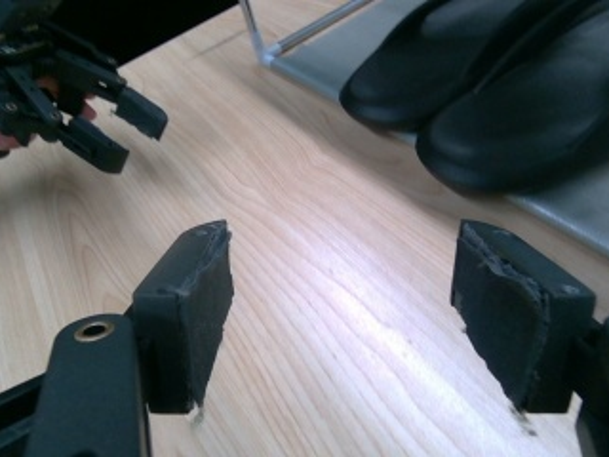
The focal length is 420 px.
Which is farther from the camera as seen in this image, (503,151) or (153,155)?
(153,155)

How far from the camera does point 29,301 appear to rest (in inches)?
11.91

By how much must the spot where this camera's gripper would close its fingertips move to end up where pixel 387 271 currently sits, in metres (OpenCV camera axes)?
(0.040, 0.020, 0.139)

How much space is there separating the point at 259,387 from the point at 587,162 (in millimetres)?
225

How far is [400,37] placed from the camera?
13.29 inches

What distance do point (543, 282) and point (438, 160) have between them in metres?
0.190

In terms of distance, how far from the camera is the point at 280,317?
248 mm

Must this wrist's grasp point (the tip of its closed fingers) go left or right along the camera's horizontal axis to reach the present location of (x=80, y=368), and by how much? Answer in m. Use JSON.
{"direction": "left", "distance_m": 0.043}

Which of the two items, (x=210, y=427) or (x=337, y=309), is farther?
(x=337, y=309)

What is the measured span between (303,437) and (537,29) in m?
0.290

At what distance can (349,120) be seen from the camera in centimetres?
34.6

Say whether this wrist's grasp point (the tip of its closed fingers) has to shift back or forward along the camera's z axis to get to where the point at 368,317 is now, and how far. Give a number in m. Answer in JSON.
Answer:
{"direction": "forward", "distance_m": 0.123}

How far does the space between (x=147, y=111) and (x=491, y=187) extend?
246 mm

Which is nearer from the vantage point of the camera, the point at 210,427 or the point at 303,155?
the point at 210,427

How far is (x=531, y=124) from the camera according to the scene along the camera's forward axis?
0.813 feet

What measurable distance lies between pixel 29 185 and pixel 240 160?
21.5 cm

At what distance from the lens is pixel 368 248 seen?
0.264 metres

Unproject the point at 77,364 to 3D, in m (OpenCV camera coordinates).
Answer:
(-0.033, 0.020, 0.061)

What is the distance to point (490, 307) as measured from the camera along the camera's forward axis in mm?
84

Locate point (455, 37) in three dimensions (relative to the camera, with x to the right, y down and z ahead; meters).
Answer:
(0.119, -0.150, 0.321)

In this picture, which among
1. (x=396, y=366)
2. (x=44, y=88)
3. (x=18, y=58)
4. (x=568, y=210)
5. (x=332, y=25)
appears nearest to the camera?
(x=396, y=366)

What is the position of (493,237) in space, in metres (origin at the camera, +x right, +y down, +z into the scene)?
(0.042, 0.002, 0.090)

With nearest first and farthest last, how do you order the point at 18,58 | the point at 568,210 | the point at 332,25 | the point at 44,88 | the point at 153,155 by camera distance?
the point at 568,210, the point at 18,58, the point at 44,88, the point at 153,155, the point at 332,25

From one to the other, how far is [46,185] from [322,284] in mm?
295

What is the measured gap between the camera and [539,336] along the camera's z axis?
0.070 metres

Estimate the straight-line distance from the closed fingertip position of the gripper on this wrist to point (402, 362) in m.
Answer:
0.128

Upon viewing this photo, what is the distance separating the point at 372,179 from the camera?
300mm
